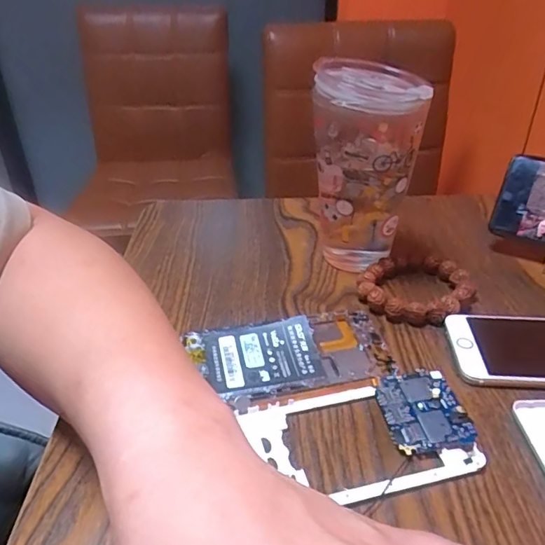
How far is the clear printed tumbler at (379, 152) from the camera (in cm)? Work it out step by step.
Endpoints: (359, 59), (359, 272)
Real size ≈ 17.2 cm
Size in the image = 272 - 59 = 213 px
Focal length ≈ 500 px
Distance from the camera = focal length * real size / size in the image = 500 * 17.2 / 213 = 40.4 cm
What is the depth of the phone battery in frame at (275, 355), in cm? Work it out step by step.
Endpoints: (202, 374), (386, 345)
Real size ≈ 12.3 cm
Size in the image = sqrt((386 - 202)^2 + (374 - 345)^2) = 186 px
Distance from the camera = focal length * real size / size in the image = 500 * 12.3 / 186 = 33.1 cm
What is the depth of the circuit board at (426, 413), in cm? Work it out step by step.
Endpoints: (380, 379), (471, 449)
Real size ≈ 6.7 cm
Size in the image = sqrt((471 - 380)^2 + (449 - 379)^2) = 115 px
Distance from the camera = focal length * real size / size in the image = 500 * 6.7 / 115 = 29.1 cm
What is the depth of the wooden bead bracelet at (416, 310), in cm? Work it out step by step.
Endpoints: (356, 291), (476, 291)
Real size ≈ 9.3 cm
Size in the image = 476 - 356 = 120 px
Distance from the camera = focal length * real size / size in the image = 500 * 9.3 / 120 = 38.8 cm
